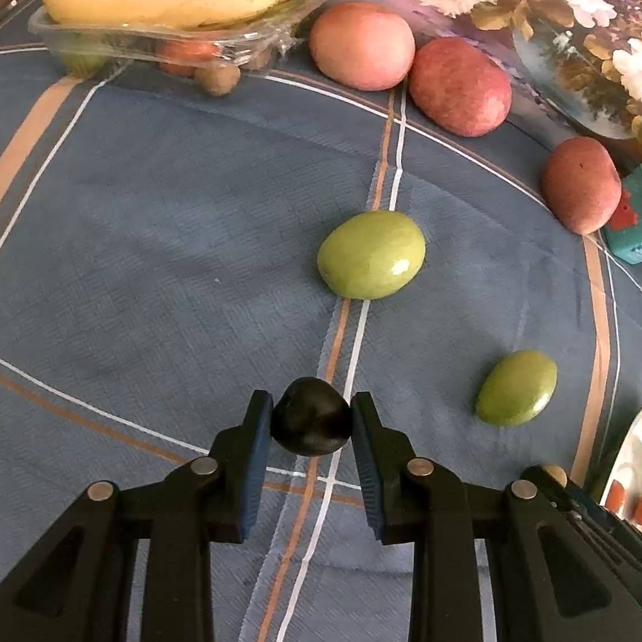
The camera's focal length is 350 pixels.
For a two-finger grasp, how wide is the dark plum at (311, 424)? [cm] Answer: 2.7 centimeters or so.
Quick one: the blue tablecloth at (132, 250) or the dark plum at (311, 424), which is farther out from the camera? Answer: The blue tablecloth is the more distant one.
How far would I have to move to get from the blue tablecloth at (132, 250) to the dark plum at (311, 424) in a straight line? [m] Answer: It's about 0.114 meters.
